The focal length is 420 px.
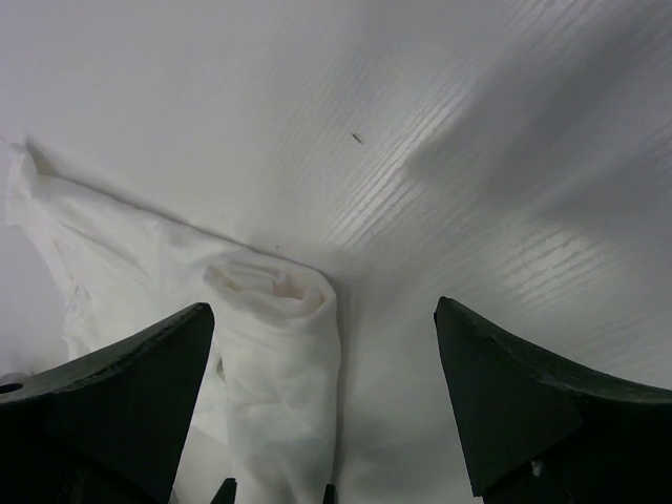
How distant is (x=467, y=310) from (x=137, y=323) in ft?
1.127

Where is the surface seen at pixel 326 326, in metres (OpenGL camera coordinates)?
(-0.007, -0.042, -0.244)

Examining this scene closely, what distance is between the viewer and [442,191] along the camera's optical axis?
0.621ft

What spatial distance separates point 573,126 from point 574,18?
0.118 ft

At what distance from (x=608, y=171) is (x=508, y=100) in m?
0.046

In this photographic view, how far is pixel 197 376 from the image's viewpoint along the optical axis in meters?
0.133

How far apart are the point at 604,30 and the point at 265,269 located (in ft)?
0.672

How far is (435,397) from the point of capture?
249 millimetres

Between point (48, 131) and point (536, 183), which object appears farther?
point (48, 131)

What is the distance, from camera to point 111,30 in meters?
0.250

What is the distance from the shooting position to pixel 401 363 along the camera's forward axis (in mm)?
250

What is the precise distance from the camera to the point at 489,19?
151 mm

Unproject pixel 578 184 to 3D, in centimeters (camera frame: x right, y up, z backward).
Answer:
(9.3, 2.8, -16.0)

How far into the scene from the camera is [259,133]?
0.742 feet

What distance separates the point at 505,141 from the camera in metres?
0.166

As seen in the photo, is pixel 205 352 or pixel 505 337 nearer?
pixel 505 337

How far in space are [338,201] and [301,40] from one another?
0.257ft

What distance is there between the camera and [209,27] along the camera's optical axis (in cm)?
21.3

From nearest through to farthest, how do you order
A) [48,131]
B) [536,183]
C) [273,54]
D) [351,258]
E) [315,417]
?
[536,183]
[273,54]
[351,258]
[315,417]
[48,131]

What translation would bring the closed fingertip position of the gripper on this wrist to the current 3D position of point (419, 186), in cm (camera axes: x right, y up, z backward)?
(4.3, 5.1, -4.4)

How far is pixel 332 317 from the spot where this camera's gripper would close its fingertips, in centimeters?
9.7

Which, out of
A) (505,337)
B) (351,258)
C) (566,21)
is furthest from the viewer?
(351,258)

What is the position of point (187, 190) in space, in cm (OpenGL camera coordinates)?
(-10.1, 4.3, -27.8)

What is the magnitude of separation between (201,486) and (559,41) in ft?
1.918

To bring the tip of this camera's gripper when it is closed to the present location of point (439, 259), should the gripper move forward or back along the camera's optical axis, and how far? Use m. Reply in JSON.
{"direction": "forward", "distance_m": 0.056}

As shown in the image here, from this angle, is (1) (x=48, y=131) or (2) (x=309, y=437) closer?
(2) (x=309, y=437)

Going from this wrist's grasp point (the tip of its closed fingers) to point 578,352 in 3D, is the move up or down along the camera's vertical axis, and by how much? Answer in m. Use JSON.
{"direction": "down", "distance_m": 0.026}
